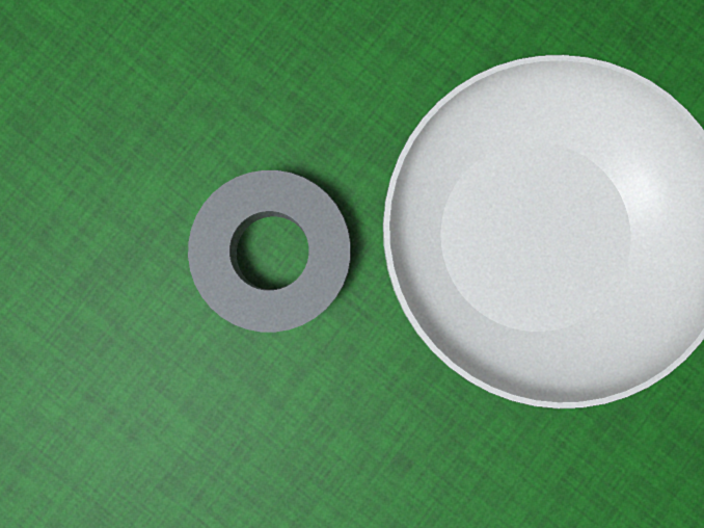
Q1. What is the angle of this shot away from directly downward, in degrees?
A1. 3

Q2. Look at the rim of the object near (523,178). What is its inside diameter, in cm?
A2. 12.9

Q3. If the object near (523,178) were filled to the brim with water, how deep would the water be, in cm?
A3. 2.8

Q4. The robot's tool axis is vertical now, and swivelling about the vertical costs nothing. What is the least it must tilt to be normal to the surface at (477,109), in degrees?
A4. 43

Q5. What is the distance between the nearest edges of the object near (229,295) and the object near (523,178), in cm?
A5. 1.5

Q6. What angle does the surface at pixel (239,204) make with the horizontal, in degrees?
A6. 0

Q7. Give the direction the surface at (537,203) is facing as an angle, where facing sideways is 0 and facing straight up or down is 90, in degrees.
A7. 90

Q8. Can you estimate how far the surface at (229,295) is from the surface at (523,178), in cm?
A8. 13.3

